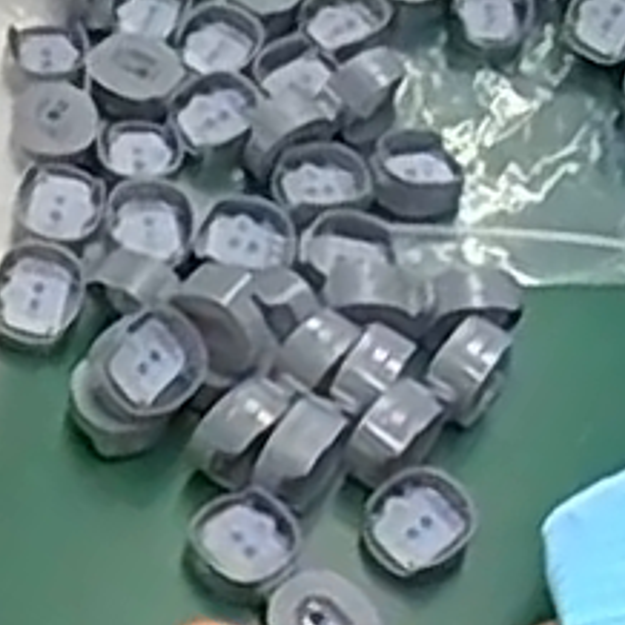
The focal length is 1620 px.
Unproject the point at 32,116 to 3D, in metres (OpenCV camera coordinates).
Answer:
(-0.082, -0.058, 0.472)

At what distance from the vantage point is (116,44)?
0.495 m

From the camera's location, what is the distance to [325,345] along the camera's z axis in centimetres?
43.6

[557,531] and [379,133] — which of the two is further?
[379,133]

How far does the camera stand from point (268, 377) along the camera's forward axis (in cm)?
42.7

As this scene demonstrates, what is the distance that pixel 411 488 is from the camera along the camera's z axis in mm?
427

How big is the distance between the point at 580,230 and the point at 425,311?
0.069 m

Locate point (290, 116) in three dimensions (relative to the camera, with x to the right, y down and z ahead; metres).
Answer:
(-0.006, -0.058, 0.479)

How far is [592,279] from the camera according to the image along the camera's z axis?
1.589ft

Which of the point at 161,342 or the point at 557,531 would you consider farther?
the point at 161,342

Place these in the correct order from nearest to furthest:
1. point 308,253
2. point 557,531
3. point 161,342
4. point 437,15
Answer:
1. point 557,531
2. point 161,342
3. point 308,253
4. point 437,15

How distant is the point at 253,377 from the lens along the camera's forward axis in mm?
426

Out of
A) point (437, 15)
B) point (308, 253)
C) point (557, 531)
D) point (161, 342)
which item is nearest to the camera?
point (557, 531)

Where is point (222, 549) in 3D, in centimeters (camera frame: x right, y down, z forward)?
(-2.3, 6.0, 41.4)

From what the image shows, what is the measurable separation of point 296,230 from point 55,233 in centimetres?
6.9

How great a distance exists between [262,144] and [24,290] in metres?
0.084

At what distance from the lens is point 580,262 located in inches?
19.06

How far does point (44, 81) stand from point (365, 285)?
4.66 inches

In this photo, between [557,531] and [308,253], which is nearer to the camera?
[557,531]

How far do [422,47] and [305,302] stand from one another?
5.07 inches

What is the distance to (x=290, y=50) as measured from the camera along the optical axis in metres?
0.508

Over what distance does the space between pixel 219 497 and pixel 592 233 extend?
14.3 centimetres

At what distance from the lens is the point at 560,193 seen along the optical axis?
490mm
